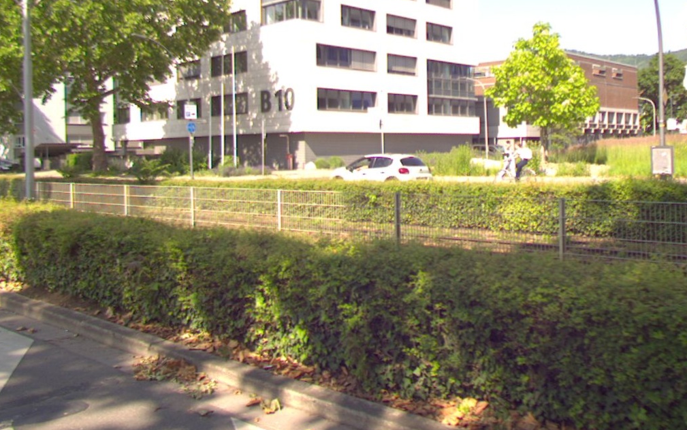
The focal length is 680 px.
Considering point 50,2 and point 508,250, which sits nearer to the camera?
point 508,250

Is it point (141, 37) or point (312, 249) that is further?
point (141, 37)

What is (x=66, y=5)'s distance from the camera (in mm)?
40441

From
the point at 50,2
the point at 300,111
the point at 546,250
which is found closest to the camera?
the point at 546,250

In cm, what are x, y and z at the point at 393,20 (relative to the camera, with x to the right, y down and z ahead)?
(431, -1617, 5691)

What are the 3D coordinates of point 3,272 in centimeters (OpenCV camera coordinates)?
(-405, 64, 874)

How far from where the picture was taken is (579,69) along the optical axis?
32.7m

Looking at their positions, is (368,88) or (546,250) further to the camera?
(368,88)

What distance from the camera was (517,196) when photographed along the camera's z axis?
11497mm

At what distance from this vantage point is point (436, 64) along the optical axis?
63520 mm

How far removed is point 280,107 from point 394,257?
142 ft

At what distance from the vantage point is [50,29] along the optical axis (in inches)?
1537

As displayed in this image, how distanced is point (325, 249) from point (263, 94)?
44.2m

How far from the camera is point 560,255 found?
9281 mm

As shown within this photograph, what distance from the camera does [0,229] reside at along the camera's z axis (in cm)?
876

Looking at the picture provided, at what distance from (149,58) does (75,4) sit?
4937mm

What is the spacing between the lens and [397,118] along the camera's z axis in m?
57.5

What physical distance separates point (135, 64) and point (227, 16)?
7.42 metres

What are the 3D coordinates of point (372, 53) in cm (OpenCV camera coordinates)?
(246, -1298, 5548)

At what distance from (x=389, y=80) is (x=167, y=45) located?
19.5 meters

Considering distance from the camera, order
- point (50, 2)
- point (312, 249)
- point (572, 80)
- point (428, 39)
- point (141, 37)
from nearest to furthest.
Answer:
point (312, 249) < point (572, 80) < point (50, 2) < point (141, 37) < point (428, 39)

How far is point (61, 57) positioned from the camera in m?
46.8

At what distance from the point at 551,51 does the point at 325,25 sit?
77.7 ft
